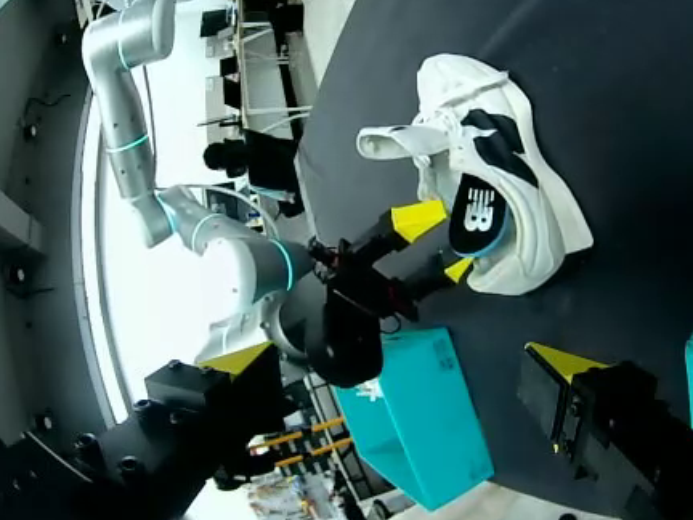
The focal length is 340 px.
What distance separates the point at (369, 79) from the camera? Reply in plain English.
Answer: From the lens, the point at (369, 79) is about 57.4 cm away.
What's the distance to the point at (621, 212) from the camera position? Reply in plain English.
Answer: Seen from the camera, the point at (621, 212) lies at a depth of 21.8 cm.
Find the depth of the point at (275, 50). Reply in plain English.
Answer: The distance from the camera to the point at (275, 50) is 381.9 cm.
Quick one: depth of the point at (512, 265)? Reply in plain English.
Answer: Looking through the camera, the point at (512, 265) is about 24.8 cm away.
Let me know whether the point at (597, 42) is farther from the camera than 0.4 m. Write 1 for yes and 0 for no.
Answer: 0
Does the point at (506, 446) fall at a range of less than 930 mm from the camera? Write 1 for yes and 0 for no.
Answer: 1
